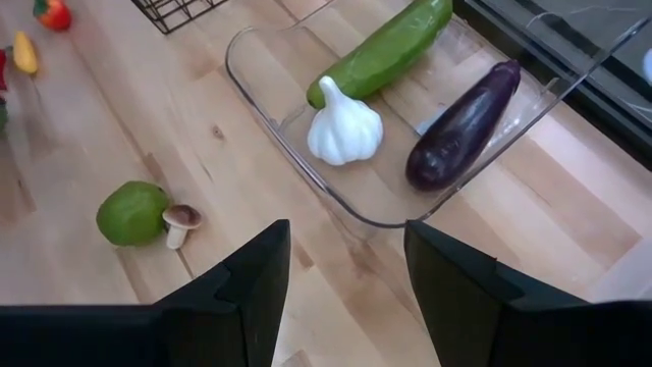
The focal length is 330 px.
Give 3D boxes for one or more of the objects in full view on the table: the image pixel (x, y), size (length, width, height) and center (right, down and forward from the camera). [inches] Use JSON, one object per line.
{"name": "green lime", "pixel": [131, 215], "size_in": [2.0, 1.6, 1.5], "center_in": [-5.8, 1.1, 10.5]}
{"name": "brown mushroom", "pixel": [180, 219], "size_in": [1.4, 1.0, 0.9], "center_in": [-4.7, 1.4, 10.6]}

